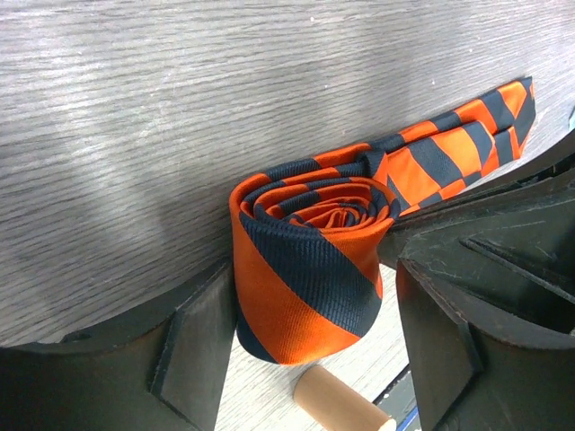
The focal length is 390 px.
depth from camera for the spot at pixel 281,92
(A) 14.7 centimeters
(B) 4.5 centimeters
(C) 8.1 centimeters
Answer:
(A) 14.7 centimeters
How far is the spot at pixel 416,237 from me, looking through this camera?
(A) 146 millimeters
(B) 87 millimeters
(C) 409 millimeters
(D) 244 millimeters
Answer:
(A) 146 millimeters
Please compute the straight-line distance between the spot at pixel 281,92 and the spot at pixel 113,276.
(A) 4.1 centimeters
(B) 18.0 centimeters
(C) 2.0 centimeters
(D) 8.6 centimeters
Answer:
(D) 8.6 centimeters
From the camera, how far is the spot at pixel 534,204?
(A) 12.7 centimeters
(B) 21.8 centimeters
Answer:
(A) 12.7 centimeters
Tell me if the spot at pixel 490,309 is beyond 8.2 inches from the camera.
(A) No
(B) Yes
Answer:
(A) No
